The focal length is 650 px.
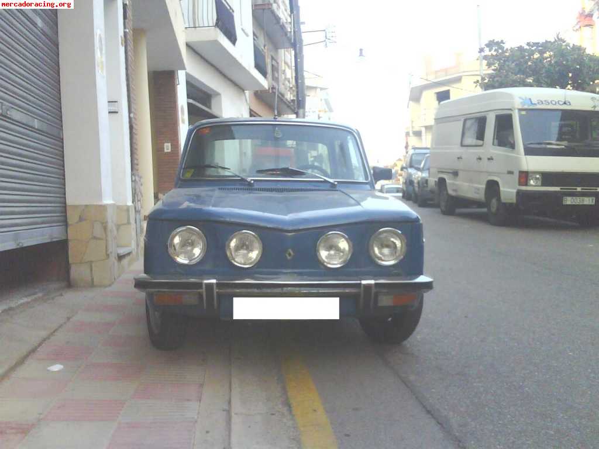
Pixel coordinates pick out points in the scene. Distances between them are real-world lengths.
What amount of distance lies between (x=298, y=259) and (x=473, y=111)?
11251mm

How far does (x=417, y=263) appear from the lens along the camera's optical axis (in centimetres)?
388

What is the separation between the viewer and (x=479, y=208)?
1886 centimetres

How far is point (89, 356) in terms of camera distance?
4.20 metres

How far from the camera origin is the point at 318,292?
12.1ft

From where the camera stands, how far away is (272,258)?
12.3ft

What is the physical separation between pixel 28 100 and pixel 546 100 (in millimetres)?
9955

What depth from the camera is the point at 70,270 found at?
632 centimetres

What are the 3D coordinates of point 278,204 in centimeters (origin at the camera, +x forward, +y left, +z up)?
(406, 13, 13)

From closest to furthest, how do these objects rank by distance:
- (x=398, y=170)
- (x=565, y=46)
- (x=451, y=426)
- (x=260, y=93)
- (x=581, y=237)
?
(x=451, y=426)
(x=581, y=237)
(x=565, y=46)
(x=260, y=93)
(x=398, y=170)

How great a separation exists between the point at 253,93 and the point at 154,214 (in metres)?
22.9

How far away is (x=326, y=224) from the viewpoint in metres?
3.75

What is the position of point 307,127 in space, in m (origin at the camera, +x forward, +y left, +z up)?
(5.29, -0.06, 0.79)

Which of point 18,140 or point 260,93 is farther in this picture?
point 260,93

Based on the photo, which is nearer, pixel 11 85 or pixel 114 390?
pixel 114 390

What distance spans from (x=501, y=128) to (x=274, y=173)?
909 centimetres

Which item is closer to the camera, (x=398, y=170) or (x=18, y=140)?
(x=18, y=140)

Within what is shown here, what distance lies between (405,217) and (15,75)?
347cm

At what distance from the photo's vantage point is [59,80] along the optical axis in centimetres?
632

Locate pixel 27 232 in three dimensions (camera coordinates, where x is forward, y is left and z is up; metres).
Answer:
(5.37, 2.26, -0.07)

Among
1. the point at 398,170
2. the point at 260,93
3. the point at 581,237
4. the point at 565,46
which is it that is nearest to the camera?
the point at 581,237

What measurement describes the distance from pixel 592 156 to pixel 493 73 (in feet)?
30.5

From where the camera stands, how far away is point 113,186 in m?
7.97
